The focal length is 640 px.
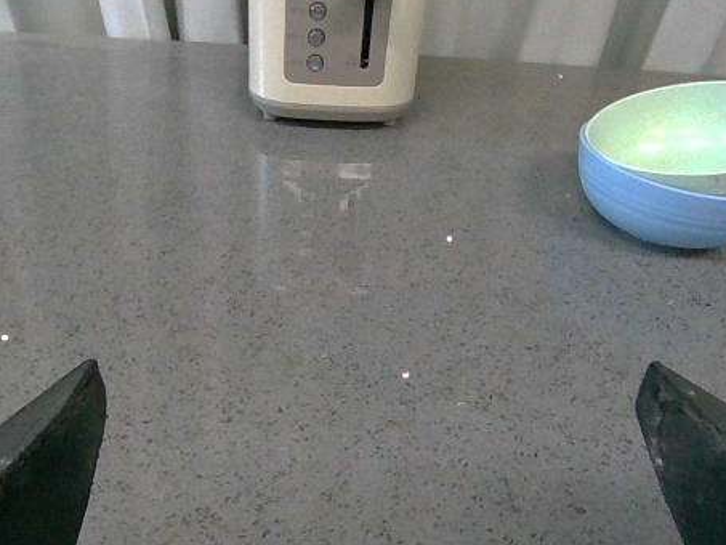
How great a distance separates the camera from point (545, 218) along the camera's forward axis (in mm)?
460

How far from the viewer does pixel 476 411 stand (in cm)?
29.8

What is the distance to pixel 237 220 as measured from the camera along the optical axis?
0.427 metres

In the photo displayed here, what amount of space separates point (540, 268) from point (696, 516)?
1.052 ft

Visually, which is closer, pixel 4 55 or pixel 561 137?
pixel 561 137

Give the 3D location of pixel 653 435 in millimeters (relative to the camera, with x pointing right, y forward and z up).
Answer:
(44, 102, -25)

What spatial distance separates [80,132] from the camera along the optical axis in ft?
1.755

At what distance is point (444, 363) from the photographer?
324 millimetres

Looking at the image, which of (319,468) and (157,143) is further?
(157,143)

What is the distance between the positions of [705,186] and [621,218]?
5.5cm

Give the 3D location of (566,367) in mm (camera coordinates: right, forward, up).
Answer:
(100, 329, -47)

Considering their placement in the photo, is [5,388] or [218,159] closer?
[5,388]

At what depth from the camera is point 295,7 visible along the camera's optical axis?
49.6 cm

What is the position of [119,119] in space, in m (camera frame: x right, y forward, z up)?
(-0.224, 0.566, 0.141)

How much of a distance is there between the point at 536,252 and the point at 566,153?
0.182 metres

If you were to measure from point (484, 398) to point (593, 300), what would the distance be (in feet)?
0.377

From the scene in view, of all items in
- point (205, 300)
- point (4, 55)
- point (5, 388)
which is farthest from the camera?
point (4, 55)

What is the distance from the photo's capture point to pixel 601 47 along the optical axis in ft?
2.571

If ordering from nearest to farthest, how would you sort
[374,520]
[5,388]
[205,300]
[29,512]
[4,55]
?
[29,512], [374,520], [5,388], [205,300], [4,55]

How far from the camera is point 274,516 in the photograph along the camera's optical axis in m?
0.242

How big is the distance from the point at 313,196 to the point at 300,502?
10.23 inches

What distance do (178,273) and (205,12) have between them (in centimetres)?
51.5

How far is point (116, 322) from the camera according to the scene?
0.328m
